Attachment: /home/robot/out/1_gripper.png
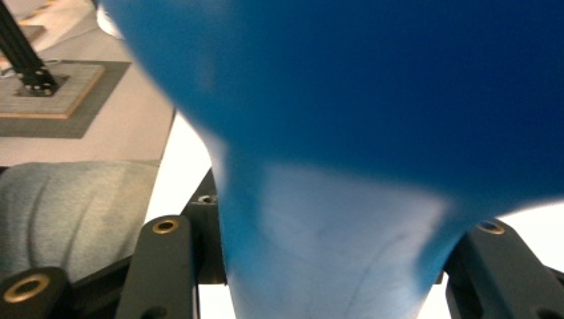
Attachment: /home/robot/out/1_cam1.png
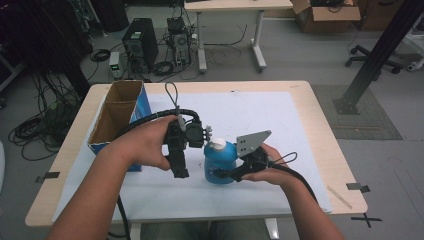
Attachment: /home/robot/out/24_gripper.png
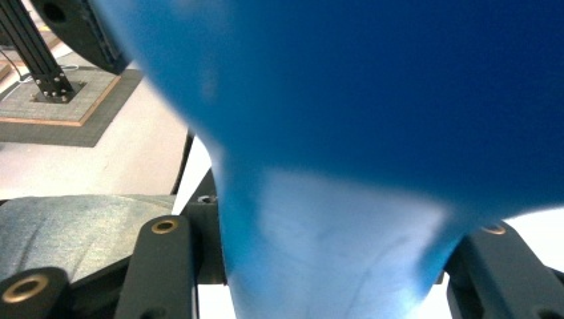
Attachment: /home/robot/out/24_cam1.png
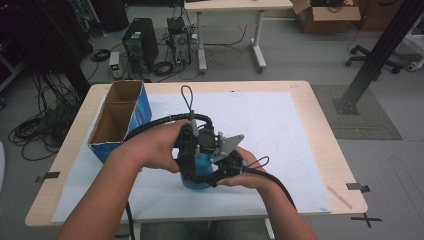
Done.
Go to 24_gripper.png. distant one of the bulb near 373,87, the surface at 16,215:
the surface at 16,215
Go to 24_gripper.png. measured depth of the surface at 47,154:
113.5 centimetres
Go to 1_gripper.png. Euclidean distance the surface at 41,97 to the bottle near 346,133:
172.1 centimetres
